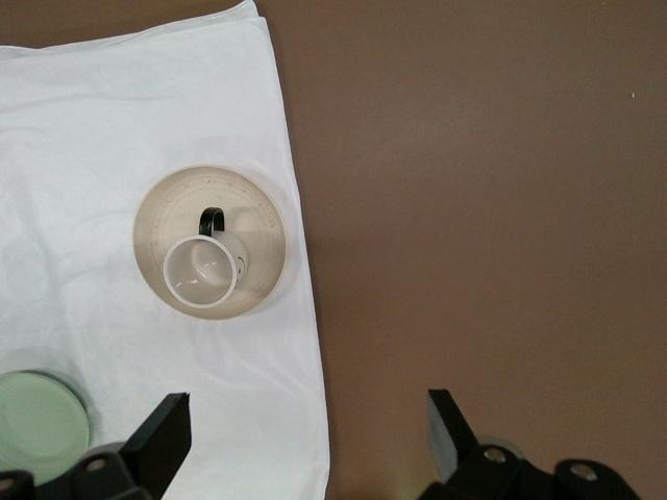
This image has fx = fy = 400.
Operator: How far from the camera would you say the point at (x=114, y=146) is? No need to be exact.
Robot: Around 23 inches
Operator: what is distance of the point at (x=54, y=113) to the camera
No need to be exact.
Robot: Around 23 inches
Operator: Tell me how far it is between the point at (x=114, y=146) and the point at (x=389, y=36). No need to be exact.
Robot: Around 17 inches
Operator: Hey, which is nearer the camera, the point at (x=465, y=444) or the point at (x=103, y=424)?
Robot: The point at (x=465, y=444)
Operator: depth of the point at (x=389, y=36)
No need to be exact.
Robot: Around 21 inches
